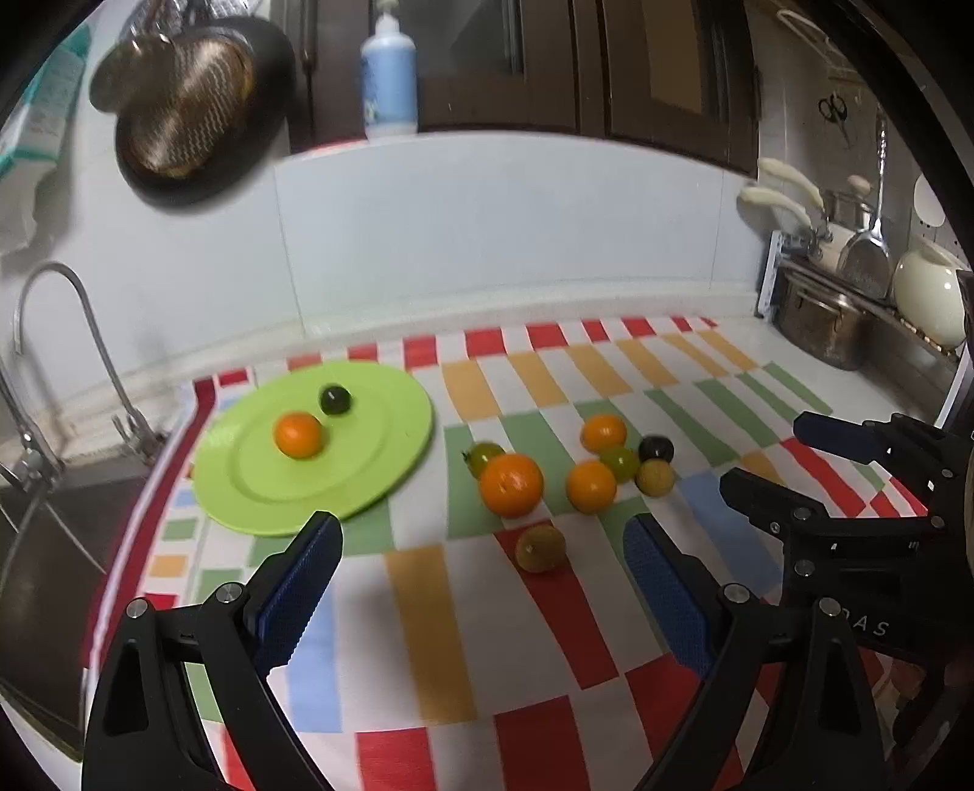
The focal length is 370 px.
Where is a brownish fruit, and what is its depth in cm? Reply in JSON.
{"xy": [540, 548], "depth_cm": 19.2}
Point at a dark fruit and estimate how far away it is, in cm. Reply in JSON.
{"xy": [335, 399], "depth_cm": 31.4}
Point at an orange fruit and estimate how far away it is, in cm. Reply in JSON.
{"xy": [297, 434], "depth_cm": 26.2}
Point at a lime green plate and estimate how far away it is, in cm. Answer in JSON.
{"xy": [372, 463], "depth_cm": 26.7}
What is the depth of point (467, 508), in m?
0.24
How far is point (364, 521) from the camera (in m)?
0.23
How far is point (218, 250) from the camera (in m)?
0.30
